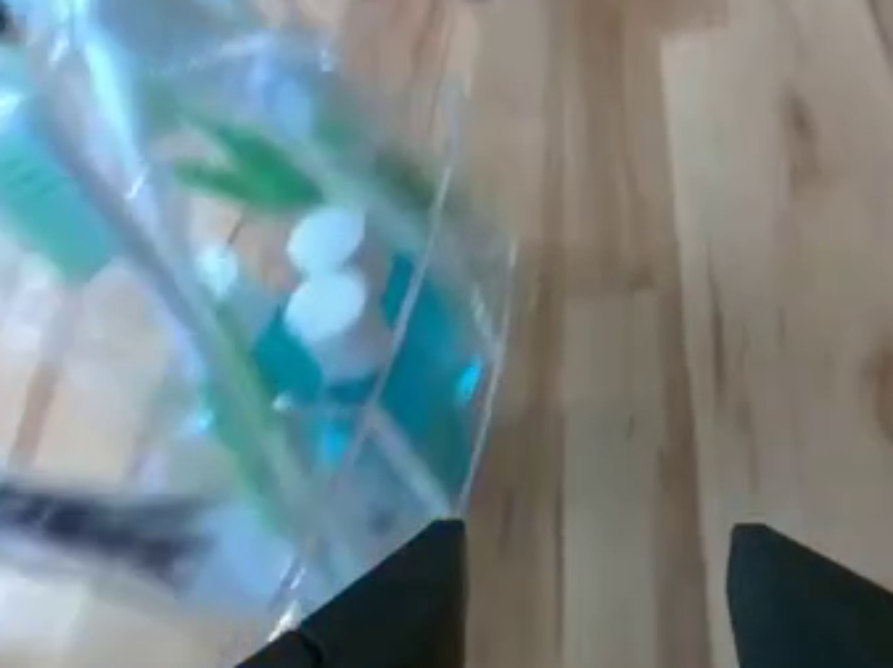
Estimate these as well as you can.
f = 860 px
* **the holder at (328,341) from gripper fingertips (inches):** 5.4
